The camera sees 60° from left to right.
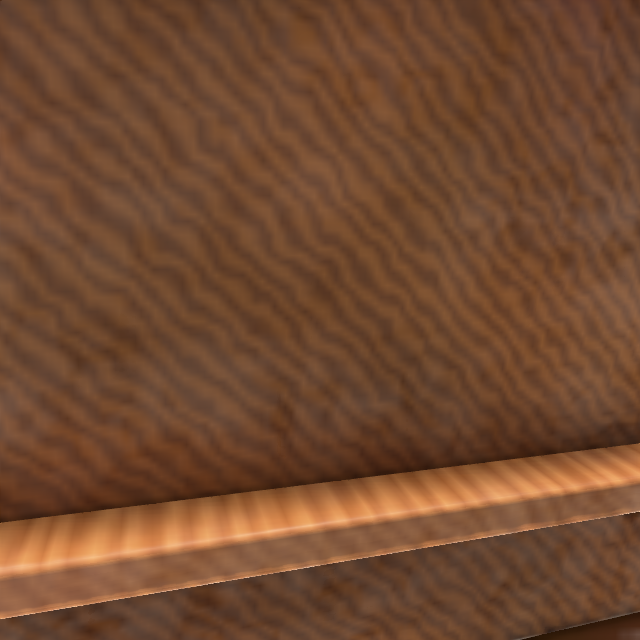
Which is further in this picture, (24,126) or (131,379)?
(131,379)

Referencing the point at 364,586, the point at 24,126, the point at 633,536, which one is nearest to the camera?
the point at 24,126

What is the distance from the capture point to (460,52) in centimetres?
35.1

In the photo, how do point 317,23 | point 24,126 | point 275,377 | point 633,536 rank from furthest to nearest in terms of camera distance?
point 633,536, point 275,377, point 317,23, point 24,126

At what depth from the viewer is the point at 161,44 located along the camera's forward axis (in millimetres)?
302

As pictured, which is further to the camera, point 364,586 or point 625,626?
point 625,626

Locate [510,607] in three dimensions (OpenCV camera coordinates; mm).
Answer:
(161, 243, 470)

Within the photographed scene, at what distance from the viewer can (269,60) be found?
320mm

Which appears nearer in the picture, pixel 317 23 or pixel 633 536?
pixel 317 23

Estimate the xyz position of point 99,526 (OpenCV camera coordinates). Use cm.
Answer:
(-13.2, 12.4, 33.3)

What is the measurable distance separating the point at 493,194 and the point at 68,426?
312mm

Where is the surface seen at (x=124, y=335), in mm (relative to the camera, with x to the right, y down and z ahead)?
(-116, 9, 330)

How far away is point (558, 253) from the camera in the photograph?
406 mm

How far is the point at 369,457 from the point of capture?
398 mm

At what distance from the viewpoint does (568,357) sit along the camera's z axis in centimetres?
42.9

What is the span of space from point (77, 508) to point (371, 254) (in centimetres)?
24.5

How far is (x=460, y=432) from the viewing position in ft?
1.363

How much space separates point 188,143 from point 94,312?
0.366 ft

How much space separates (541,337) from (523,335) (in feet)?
0.054

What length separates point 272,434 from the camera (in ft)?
1.220

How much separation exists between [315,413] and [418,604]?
0.192 m

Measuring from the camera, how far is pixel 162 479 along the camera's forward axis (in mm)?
357

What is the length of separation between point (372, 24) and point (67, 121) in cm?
18.4
